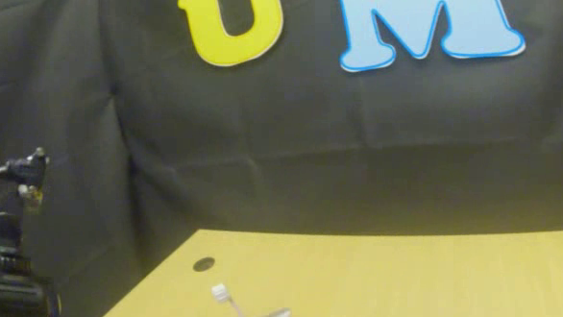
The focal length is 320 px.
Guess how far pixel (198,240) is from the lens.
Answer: 31.3 in.
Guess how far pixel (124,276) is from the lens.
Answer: 34.9 in.
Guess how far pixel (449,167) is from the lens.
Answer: 21.9 in.
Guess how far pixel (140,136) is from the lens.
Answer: 38.2 in.
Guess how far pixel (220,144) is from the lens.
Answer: 33.2 in.
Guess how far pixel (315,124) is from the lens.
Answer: 27.4 in.
